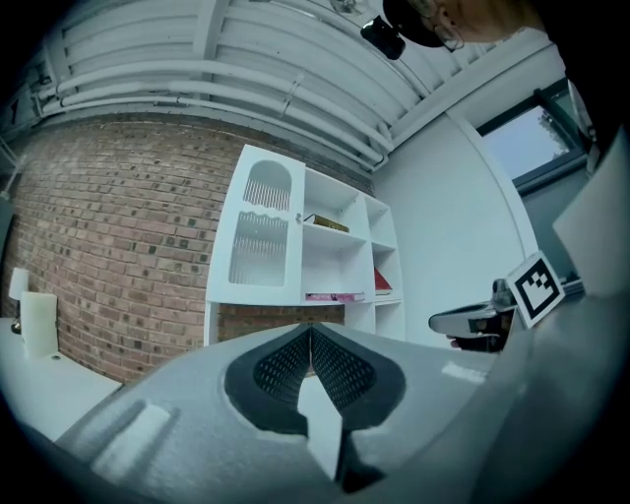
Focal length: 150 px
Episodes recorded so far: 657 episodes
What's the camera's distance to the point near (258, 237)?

0.501 m.

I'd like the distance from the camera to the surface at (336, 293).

0.607 m.

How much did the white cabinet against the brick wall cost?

I can't tell what the cabinet cost from a photo.

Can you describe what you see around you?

I see a room with a brick wall, a white ceiling with exposed pipes, and a white cabinet with open shelves holding a few items. My dark gripper fingers are in the foreground, and part of a person wearing glasses and a dark cap is at the top. A window and a black-and-white square marker are on the right.

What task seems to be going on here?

I can't tell the exact task, but the gripper is facing a shelving cabinet with a person close by.

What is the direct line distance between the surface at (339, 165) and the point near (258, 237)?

1.267 m.

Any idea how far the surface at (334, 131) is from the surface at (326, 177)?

0.618 m.

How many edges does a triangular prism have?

A triangular prism has nine edges.

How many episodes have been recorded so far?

657 episodes.

